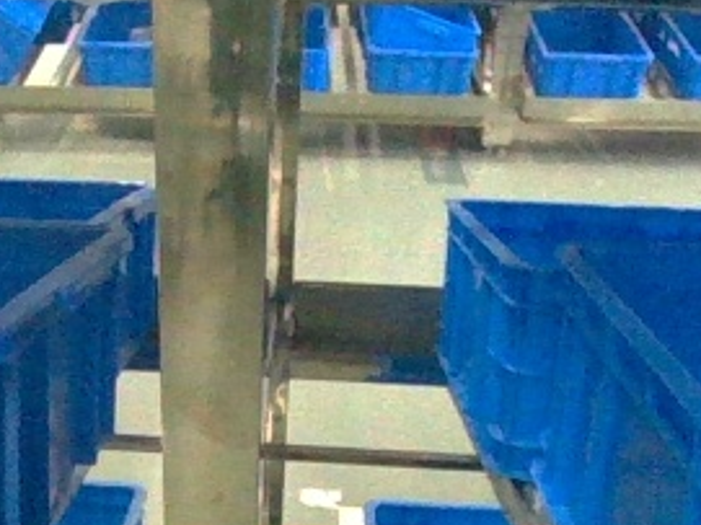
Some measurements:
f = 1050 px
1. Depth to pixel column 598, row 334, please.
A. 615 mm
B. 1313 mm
A
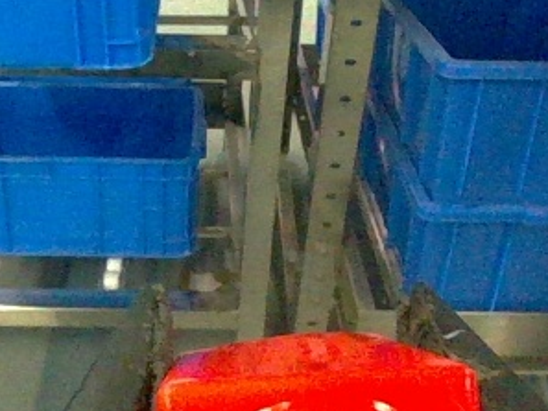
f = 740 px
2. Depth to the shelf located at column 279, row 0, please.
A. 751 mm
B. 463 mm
A
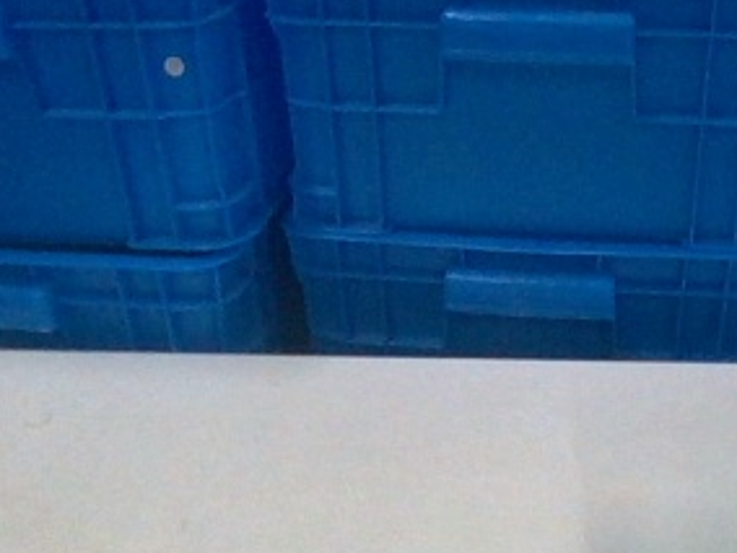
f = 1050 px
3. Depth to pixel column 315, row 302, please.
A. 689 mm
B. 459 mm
A
